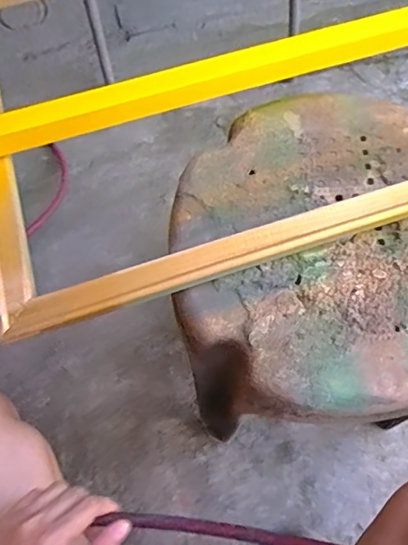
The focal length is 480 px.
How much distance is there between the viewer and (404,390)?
36.9 cm

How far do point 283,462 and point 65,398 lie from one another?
1.231 ft

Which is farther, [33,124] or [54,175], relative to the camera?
[54,175]

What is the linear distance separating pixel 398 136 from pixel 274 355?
0.815 ft

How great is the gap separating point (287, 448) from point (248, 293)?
0.46 m

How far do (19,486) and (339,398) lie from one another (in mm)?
357

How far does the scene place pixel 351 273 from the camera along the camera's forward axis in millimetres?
402

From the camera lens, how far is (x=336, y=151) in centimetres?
45.2

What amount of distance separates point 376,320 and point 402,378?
51mm

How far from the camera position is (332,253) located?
0.41m

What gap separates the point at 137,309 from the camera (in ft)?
2.79

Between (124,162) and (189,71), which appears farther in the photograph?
(124,162)

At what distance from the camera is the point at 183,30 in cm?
107.2

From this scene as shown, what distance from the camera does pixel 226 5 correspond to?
1094 mm

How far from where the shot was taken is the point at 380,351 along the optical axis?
1.248 ft

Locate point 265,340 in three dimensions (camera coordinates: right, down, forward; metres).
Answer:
(0.053, 0.056, 0.391)

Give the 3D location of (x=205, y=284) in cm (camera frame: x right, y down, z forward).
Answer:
(0.4, 1.1, 41.4)

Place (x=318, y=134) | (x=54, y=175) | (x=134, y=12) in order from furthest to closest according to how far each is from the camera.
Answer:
(x=134, y=12) > (x=54, y=175) > (x=318, y=134)

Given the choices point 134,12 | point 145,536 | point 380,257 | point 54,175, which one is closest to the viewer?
point 380,257

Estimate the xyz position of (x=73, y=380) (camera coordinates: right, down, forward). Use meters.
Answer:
(-0.210, 0.182, 0.834)

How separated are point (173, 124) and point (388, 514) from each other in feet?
2.67

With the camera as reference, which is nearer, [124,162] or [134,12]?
[124,162]

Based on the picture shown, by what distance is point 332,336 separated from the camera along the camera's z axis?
38.8 centimetres
